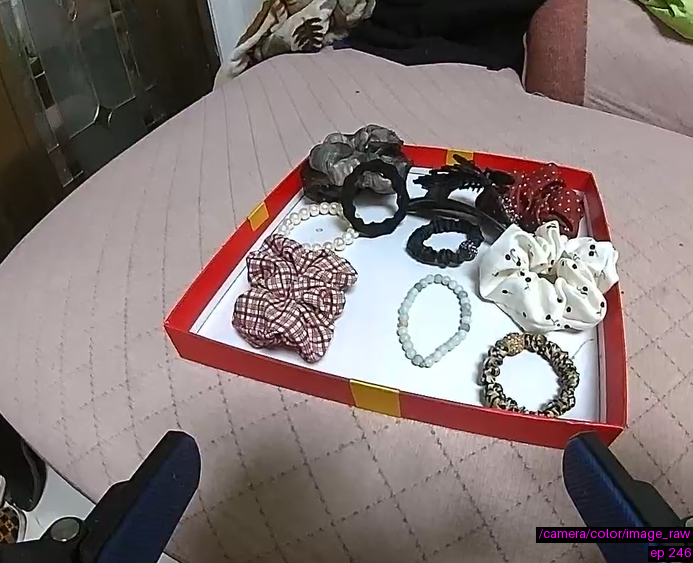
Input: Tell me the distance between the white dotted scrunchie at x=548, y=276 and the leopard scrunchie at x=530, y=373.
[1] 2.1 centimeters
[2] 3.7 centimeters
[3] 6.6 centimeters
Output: 3
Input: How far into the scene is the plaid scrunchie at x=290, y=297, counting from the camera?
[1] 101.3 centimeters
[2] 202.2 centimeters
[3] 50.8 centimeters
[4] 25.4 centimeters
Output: 4
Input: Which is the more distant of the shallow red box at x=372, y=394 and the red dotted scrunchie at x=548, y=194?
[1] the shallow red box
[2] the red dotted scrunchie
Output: 2
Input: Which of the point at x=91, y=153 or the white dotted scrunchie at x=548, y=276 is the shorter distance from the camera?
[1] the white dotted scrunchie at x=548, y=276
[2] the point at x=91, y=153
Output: 1
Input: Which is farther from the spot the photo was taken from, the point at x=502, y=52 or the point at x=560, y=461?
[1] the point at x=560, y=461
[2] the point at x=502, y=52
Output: 2
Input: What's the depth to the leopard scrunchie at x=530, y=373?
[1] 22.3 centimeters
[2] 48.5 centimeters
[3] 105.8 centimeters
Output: 1
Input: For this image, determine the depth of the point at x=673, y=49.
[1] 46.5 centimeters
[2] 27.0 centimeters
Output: 1
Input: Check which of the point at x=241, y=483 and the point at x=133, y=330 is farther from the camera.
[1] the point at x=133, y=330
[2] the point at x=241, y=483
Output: 1
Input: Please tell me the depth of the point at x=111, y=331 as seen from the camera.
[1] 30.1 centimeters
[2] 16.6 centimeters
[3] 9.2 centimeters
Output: 1
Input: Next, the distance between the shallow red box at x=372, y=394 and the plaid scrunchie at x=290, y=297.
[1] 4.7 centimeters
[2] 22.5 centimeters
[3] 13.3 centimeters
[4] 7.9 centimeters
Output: 4
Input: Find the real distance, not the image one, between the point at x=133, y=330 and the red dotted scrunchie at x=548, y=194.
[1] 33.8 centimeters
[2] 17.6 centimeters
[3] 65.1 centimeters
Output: 1
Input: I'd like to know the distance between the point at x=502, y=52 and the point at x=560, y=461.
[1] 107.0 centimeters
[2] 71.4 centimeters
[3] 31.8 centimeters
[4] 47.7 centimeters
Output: 2
